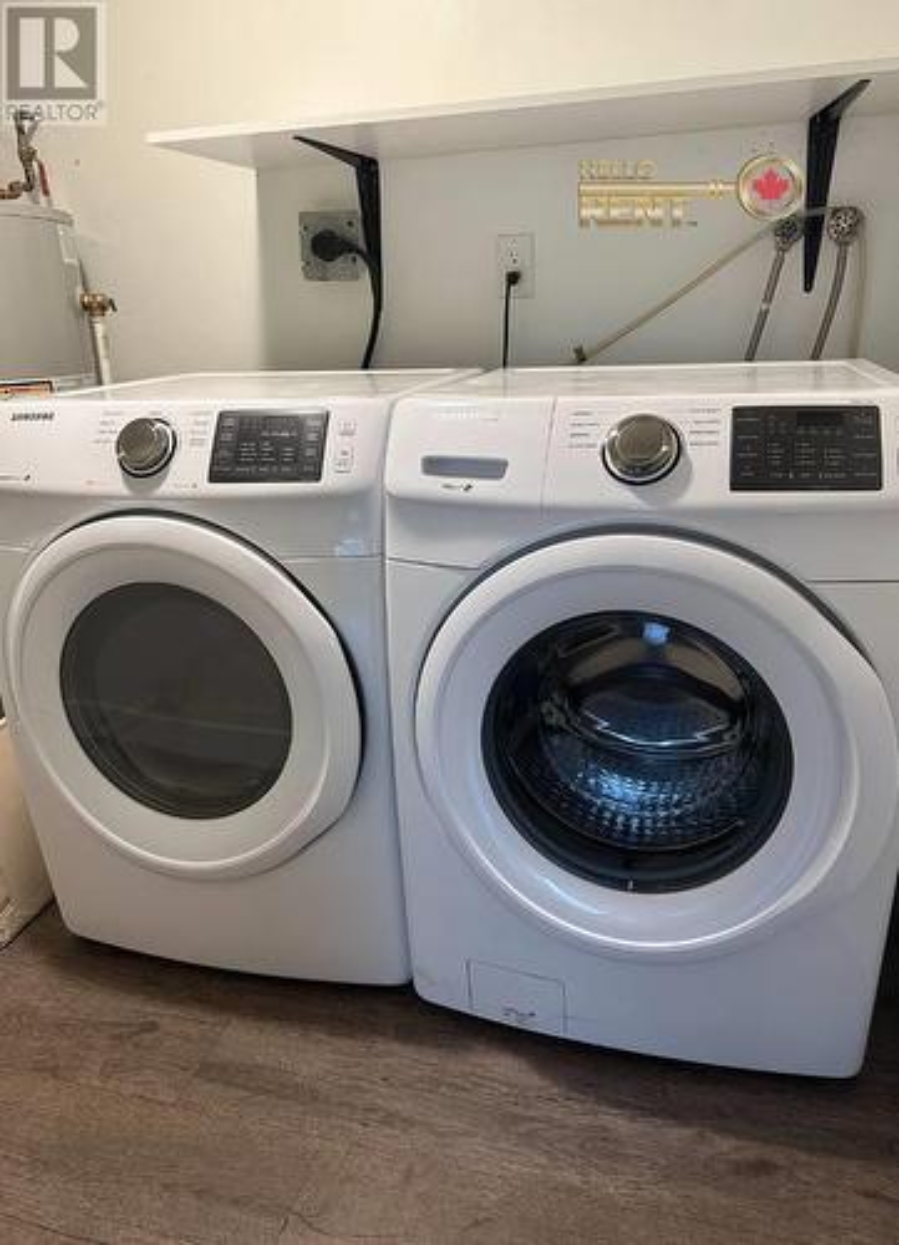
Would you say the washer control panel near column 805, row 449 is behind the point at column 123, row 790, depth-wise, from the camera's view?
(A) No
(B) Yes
A
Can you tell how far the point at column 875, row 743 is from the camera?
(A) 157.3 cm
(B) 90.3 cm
A
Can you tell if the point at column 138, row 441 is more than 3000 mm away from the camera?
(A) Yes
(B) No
B
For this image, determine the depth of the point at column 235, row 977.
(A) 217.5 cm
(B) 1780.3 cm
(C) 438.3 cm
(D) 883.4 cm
A
